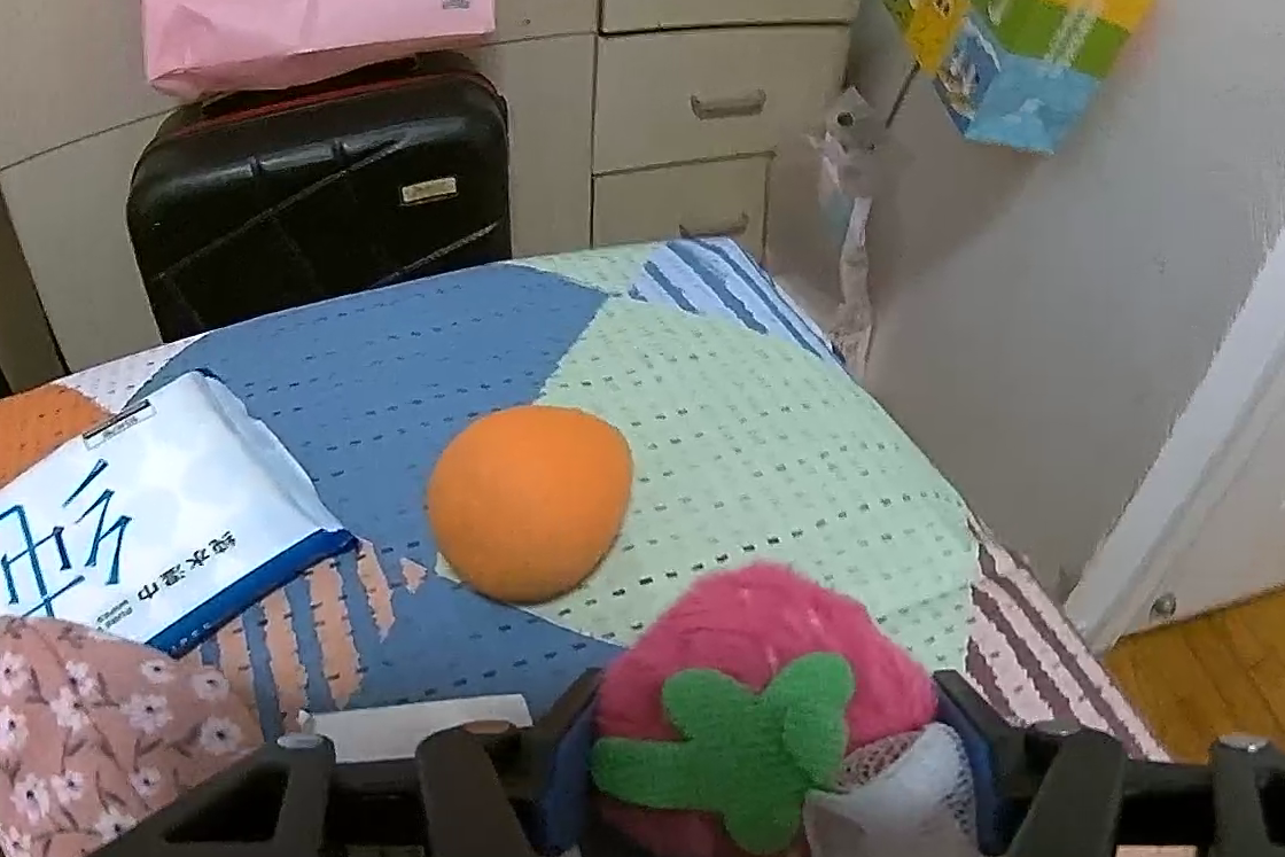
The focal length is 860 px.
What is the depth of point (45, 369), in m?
0.757
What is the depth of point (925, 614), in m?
0.198
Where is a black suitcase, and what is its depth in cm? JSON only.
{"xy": [363, 180], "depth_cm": 61.7}
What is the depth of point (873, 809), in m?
0.111
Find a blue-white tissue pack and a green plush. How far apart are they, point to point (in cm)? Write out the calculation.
Blue-white tissue pack: at (153, 528), depth: about 16.1 cm
Green plush: at (752, 755), depth: about 11.6 cm
Difference in the image plane: about 14.2 cm
Depth difference = 16.1 - 11.6 = 4.5 cm
Distance = sqrt(difference in the image plane^2 + depth difference^2) = sqrt(14.2^2 + 4.5^2) = 14.9 cm
